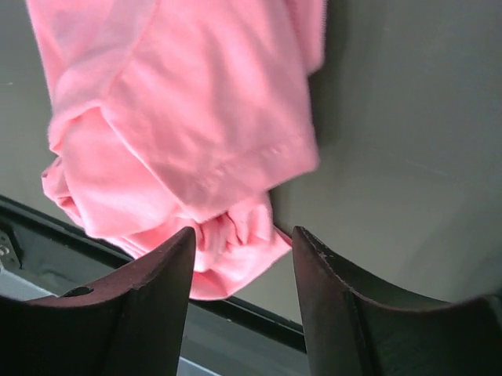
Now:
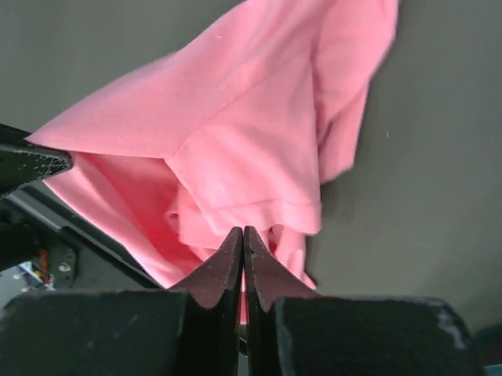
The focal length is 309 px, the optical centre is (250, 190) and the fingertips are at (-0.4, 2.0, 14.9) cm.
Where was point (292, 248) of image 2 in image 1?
[250, 206]
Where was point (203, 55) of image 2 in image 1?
out of view
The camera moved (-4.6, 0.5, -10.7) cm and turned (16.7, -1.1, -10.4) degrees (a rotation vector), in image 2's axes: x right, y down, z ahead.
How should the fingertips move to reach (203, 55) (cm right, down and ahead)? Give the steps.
In image 1: out of view, so can't triangulate
Estimated depth ≈ 21.6 cm
Right of the camera ≈ -3.3 cm
Down from the camera ≈ -9.6 cm
Offset = (right, down, depth) - fingertips = (-3.3, -9.6, 21.6) - (-0.4, 2.0, 14.9) = (-2.9, -11.6, 6.7) cm
Would closing now pinch that exact spot? no
